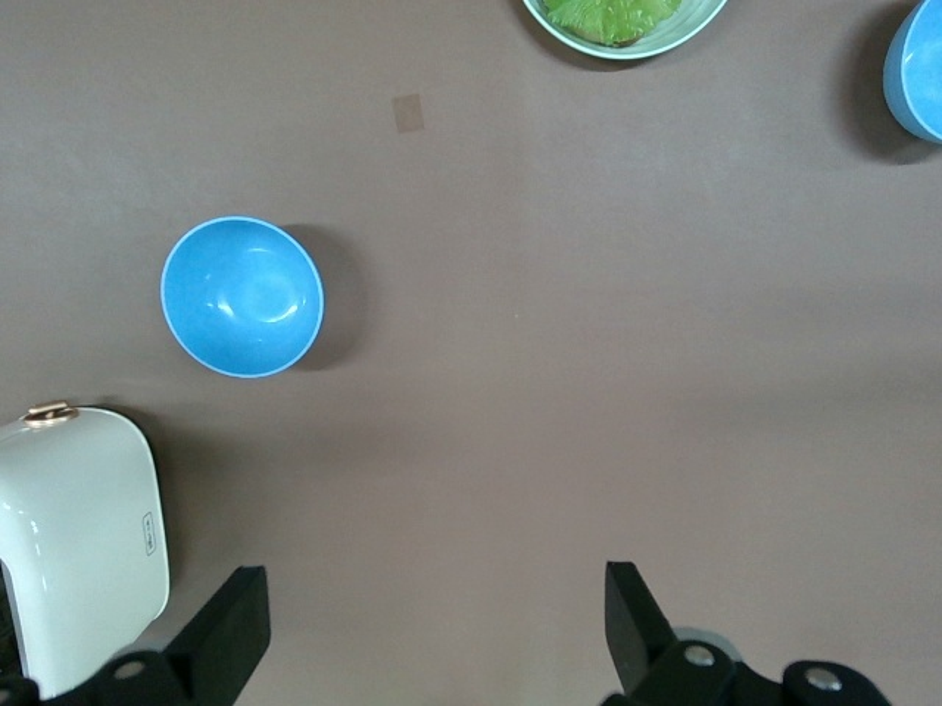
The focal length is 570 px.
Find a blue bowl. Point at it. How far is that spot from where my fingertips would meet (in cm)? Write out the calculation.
Where the fingertips would meet: pixel (439, 574), depth ≈ 16.4 cm
Blue bowl: pixel (240, 286), depth ≈ 51.5 cm
Forward = object depth − fingertip depth = 51.5 − 16.4 = 35.1 cm
Right of the fingertips ≈ -20.2 cm
Down from the fingertips ≈ -12.9 cm
Distance = √(forward² + right² + down²) = √(35.1² + (-20.2)² + (-12.9)²) = 42.5 cm
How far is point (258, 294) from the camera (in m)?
0.518
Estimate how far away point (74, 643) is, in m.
0.444
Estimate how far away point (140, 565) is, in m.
0.523
